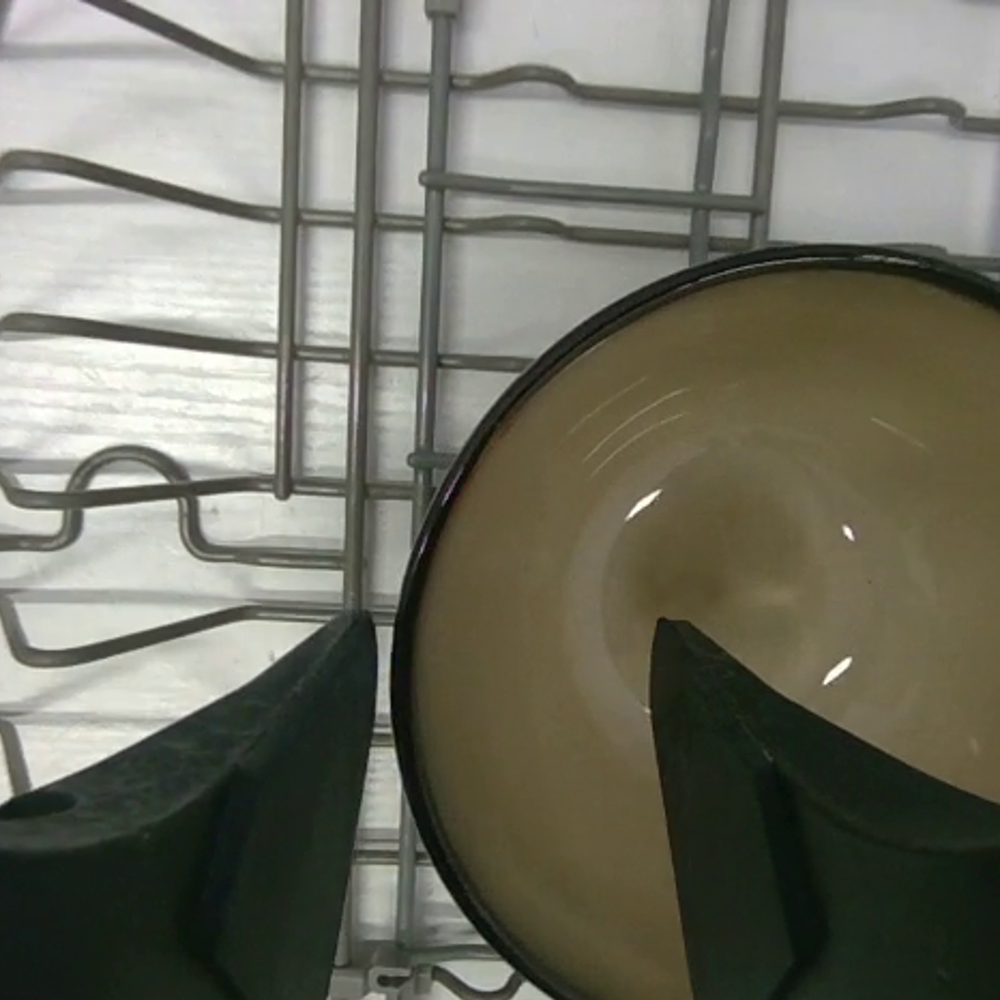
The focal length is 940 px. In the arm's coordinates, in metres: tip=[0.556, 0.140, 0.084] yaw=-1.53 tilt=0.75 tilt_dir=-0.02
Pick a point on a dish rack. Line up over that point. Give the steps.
Dish rack: pixel (153, 252)
Where the gripper would land: (509, 617)
Error right in the picture ≈ -0.074 m
Error up in the picture ≈ 0.067 m
Picture right, in the arm's axes = (cos(yaw), sin(yaw)) = (cos(-1.53), sin(-1.53)) = (0.041, -0.999)
Picture up, in the arm's axes = (-sin(yaw), cos(yaw)) = (0.999, 0.041)
Move = error right · picture right + error up · picture up = -0.074 · (0.041, -0.999) + 0.067 · (0.999, 0.041) = (0.064, 0.077) m
New position = tip + move = (0.556, 0.140) + (0.064, 0.077) = (0.620, 0.217) m
Length of the move = √(0.064² + 0.077²) = 0.100 m
Lined up before moving (within 0.02 m)? 0.100 ≥ 0.02, so no
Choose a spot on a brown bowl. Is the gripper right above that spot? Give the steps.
Brown bowl: pixel (822, 460)
Where the gripper would land: (509, 617)
Error right in the picture ≈ 0.056 m
Error up in the picture ≈ 0.026 m
Picture right, in the arm's axes = (cos(yaw), sin(yaw)) = (cos(-1.53), sin(-1.53)) = (0.041, -0.999)
Picture up, in the arm's axes = (-sin(yaw), cos(yaw)) = (0.999, 0.041)
Move = error right · picture right + error up · picture up = 0.056 · (0.041, -0.999) + 0.026 · (0.999, 0.041) = (0.028, -0.055) m
New position = tip + move = (0.556, 0.140) + (0.028, -0.055) = (0.584, 0.085) m
Length of the move = √(0.028² + (-0.055)²) = 0.062 m
Lined up (within 0.02 m)? 0.062 ≥ 0.02, so no
